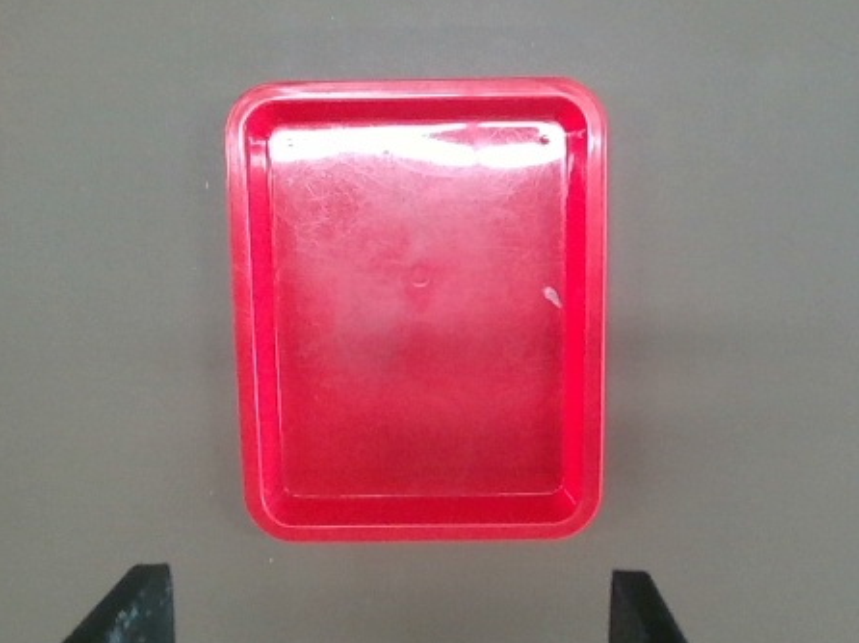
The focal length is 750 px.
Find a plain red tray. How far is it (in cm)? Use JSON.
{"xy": [416, 332], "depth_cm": 56.4}
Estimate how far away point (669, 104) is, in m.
0.541
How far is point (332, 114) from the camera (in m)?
0.535
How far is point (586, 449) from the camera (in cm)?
55.2
